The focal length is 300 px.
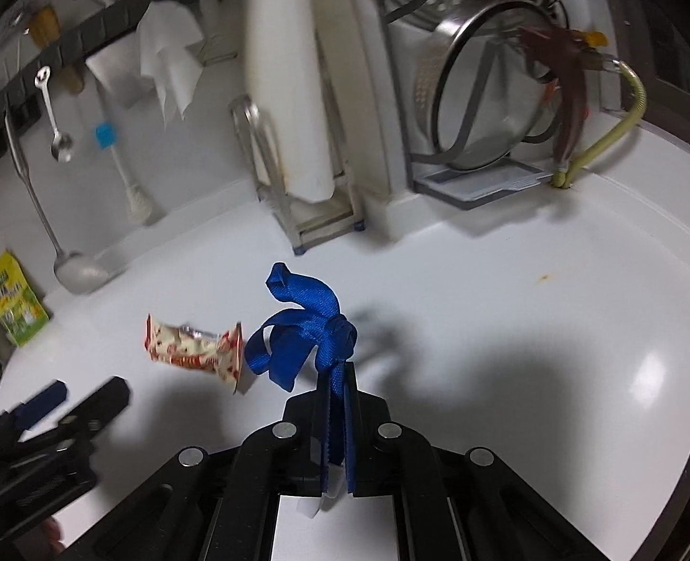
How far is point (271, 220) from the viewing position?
385 mm

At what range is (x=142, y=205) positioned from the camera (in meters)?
0.377

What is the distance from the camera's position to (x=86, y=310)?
327 mm

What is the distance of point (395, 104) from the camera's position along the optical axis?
218 millimetres

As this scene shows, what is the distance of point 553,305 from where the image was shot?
186 millimetres

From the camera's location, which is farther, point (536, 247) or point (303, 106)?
point (536, 247)

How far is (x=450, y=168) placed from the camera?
9.86 inches

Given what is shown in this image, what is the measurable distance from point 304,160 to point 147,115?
0.332m

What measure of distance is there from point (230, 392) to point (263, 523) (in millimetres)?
153

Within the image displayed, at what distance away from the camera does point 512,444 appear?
121mm

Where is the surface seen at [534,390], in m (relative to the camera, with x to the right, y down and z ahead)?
(0.115, 0.062, 0.141)

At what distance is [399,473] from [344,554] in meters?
0.086

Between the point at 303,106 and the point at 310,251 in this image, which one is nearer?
the point at 303,106

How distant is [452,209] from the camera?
11.59 inches

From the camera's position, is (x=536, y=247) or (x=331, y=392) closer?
(x=331, y=392)

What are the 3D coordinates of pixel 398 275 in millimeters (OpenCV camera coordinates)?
(45, -5, 245)

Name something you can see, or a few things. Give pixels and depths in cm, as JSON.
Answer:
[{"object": "blue ribbon", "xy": [301, 333], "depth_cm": 12.1}, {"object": "white counter", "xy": [500, 314], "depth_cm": 19.2}]

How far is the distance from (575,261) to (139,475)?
1.322ft
